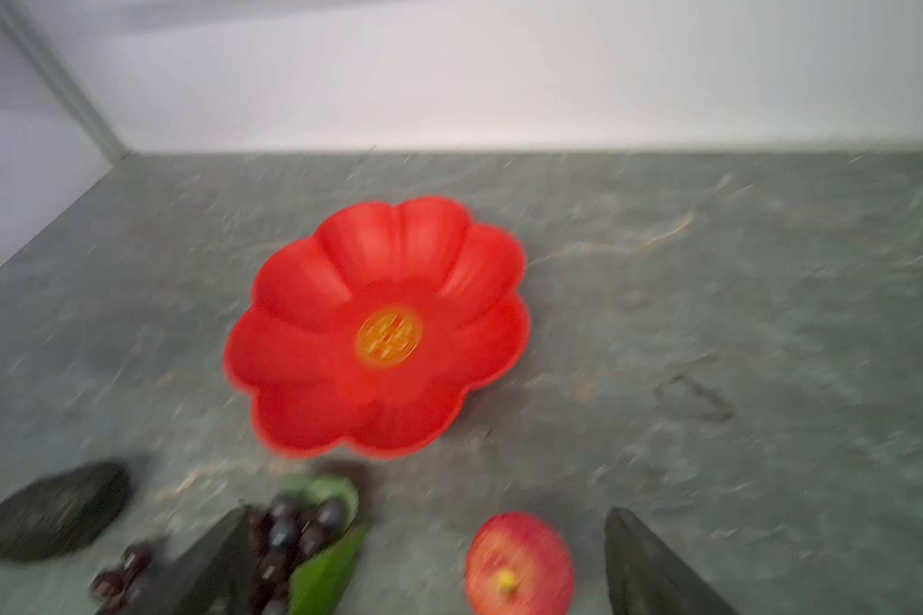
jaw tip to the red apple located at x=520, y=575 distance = 14.6 centimeters
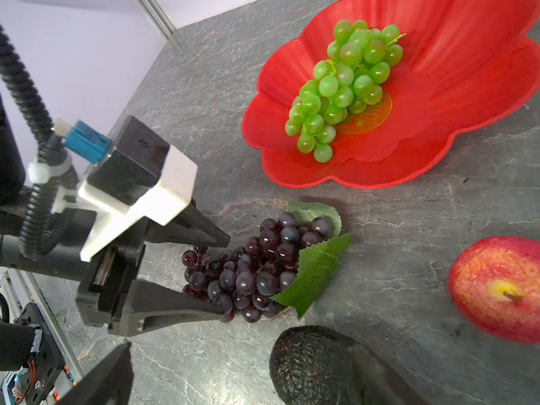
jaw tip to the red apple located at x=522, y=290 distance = 15.4 centimeters
